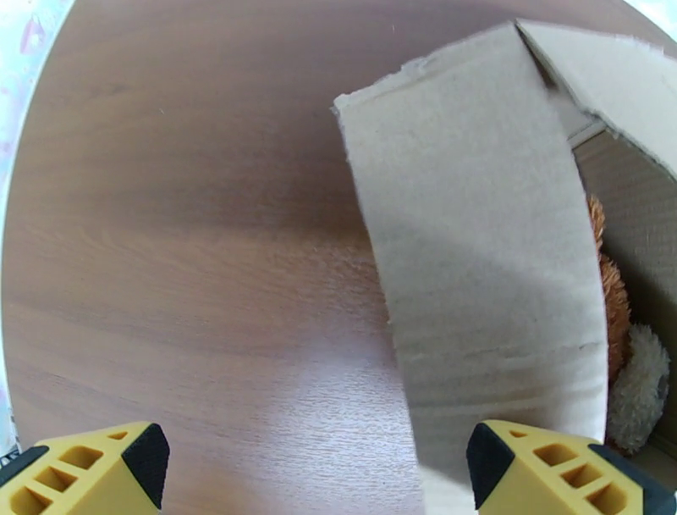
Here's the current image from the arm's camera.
Relative to the camera, pixel (437, 308) sits at a depth of 9.9 centimeters.
Of pixel (383, 466) and pixel (505, 134), the one sitting further away is pixel (383, 466).
Measured from the camera, pixel (382, 429) is 23.1 centimeters away.
From where the picture was taken, pixel (446, 230) is about 9.6 centimeters away.
